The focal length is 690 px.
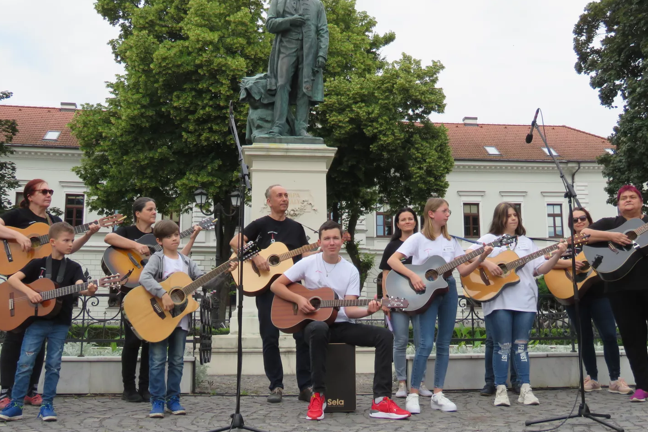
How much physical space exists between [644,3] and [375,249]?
22.6 metres

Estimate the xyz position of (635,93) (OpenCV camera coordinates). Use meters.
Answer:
(10.51, -4.15, 23.06)

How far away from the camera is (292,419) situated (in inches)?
226

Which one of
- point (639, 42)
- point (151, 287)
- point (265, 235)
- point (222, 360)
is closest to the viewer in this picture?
point (151, 287)

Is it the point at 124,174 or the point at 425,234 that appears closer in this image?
the point at 425,234

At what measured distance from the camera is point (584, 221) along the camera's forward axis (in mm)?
7521

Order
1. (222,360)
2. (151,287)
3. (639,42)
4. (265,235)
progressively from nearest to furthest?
(151,287), (265,235), (222,360), (639,42)

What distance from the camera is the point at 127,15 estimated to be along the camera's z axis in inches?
1047

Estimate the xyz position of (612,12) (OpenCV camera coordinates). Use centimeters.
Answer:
(1081, -764, 2562)

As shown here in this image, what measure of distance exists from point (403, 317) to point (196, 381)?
264 cm

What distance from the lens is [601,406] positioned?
6248 mm

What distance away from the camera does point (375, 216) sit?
43.5m

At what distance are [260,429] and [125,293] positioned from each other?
2713mm

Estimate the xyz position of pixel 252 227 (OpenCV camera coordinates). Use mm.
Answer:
(-744, 118, 7253)

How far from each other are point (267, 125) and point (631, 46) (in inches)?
716

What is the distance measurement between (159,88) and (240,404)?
19.5 metres

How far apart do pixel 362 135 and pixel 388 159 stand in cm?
139

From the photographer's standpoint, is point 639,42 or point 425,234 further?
point 639,42

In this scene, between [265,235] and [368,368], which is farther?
[368,368]

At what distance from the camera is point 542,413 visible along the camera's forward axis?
5968 mm

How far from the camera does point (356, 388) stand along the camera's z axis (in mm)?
7690

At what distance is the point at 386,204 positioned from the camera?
28.8 metres

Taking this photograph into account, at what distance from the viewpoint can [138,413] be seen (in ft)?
20.3
